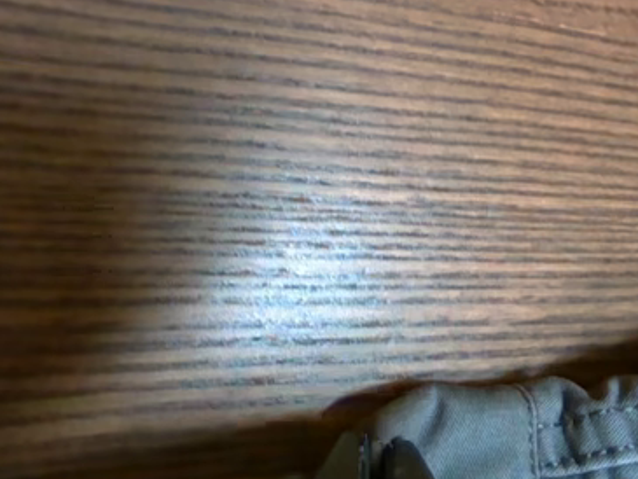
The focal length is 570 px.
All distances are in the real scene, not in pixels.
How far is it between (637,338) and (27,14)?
136mm

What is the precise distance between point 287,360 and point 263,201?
0.029 m

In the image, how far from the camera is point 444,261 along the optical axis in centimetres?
11.2

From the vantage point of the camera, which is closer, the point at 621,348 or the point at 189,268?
the point at 189,268

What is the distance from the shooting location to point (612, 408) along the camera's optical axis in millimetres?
117

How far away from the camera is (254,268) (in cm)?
10.3

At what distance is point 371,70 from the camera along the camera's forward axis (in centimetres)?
11.0

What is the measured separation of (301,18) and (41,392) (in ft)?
0.256

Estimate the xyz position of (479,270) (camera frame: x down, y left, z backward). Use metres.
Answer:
(0.006, -0.033, -0.114)

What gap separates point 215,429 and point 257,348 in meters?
0.016

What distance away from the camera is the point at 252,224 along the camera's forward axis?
0.103m

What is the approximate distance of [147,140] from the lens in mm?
100

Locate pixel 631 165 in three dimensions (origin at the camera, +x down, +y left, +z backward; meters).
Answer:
(-0.017, -0.072, -0.124)

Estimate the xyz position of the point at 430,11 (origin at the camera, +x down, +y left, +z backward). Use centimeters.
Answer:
(-4.5, -2.2, -11.3)

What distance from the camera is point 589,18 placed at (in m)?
0.122

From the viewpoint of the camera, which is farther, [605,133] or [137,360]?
[605,133]

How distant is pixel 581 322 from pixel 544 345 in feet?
0.035

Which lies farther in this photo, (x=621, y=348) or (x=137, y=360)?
(x=621, y=348)

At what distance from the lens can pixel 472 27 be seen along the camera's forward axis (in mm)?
115

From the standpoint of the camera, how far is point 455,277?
11.3 centimetres

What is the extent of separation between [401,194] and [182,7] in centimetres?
5.1
